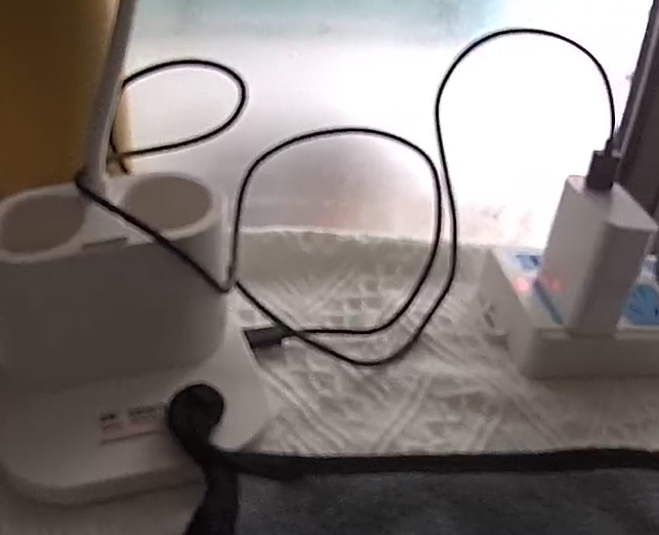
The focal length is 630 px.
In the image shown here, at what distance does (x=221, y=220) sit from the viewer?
0.727ft

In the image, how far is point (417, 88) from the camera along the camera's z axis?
43.6 centimetres

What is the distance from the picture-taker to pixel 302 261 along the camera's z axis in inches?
12.38

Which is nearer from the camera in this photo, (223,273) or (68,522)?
(68,522)

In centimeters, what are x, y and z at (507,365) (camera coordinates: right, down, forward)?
(8.1, 4.2, 27.4)

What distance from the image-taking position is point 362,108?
1.437 feet

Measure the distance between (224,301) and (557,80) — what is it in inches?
13.32

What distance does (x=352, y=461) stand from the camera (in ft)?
0.674

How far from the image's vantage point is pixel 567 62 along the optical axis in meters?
0.436

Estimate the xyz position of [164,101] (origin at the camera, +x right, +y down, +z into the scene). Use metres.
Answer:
(-0.107, -0.115, 0.403)

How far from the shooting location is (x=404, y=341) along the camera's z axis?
28.0 centimetres

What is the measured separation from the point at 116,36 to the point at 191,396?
0.416 ft

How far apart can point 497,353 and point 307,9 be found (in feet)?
0.832

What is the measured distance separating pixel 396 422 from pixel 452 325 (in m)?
0.073

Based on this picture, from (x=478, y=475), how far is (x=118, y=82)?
7.17 inches

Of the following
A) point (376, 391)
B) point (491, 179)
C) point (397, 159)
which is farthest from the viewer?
point (491, 179)

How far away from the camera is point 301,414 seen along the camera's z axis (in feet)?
0.769

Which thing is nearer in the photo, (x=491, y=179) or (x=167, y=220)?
(x=167, y=220)

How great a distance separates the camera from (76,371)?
215 millimetres

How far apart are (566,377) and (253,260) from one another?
0.521 ft

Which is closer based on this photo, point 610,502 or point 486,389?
point 610,502

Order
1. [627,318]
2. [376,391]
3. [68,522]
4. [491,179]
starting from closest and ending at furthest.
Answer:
1. [68,522]
2. [376,391]
3. [627,318]
4. [491,179]

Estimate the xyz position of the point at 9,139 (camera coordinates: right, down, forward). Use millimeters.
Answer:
(-146, -67, 265)
